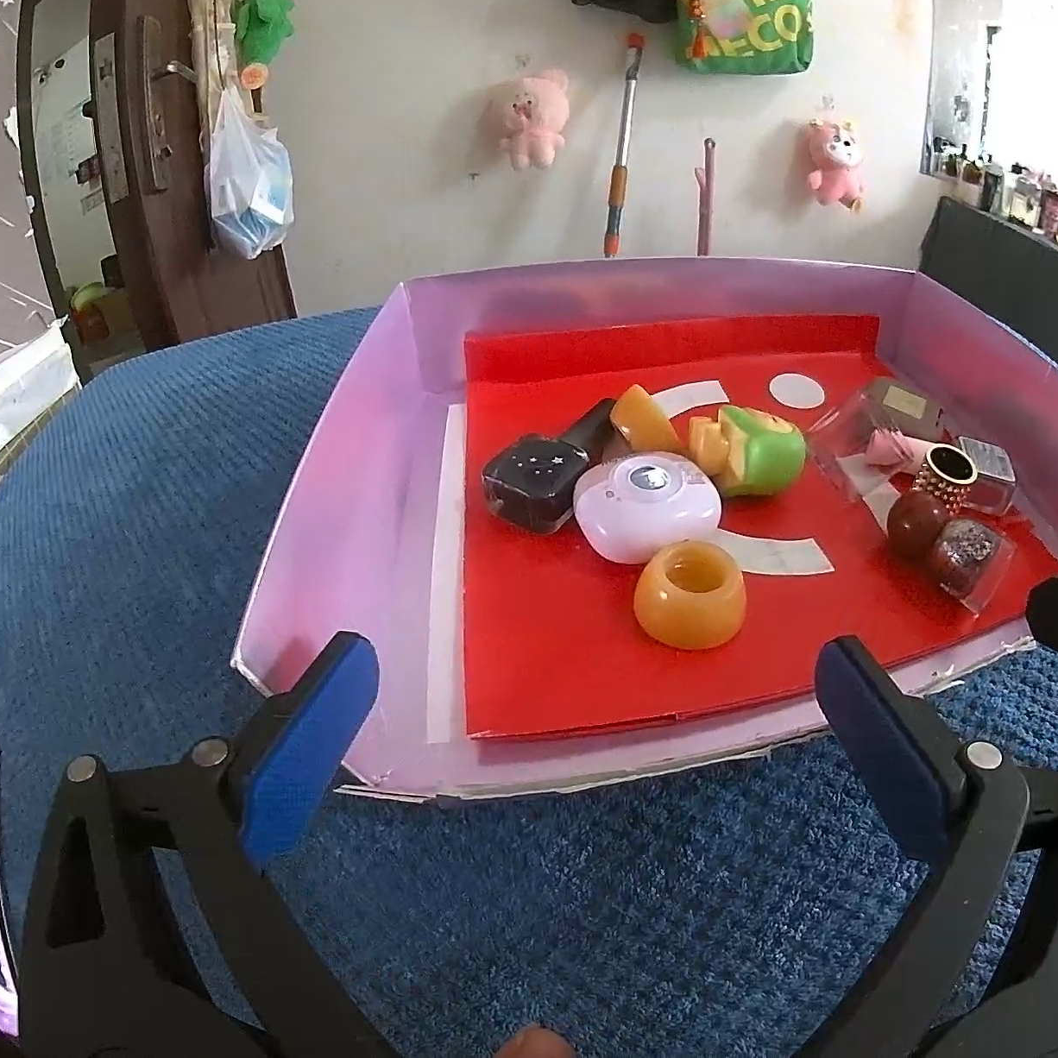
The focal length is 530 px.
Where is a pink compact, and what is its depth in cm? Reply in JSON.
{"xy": [639, 502], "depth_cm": 18.3}
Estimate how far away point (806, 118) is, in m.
1.04
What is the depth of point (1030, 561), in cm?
17.8
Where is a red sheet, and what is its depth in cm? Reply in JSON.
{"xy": [557, 654], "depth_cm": 16.2}
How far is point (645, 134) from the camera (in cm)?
105.9
